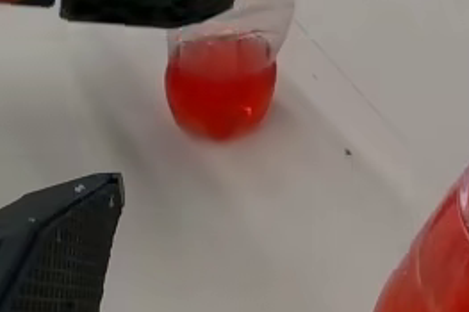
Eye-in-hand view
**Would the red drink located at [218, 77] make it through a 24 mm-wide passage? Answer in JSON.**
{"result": false}

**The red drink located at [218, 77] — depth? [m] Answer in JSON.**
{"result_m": 0.361}

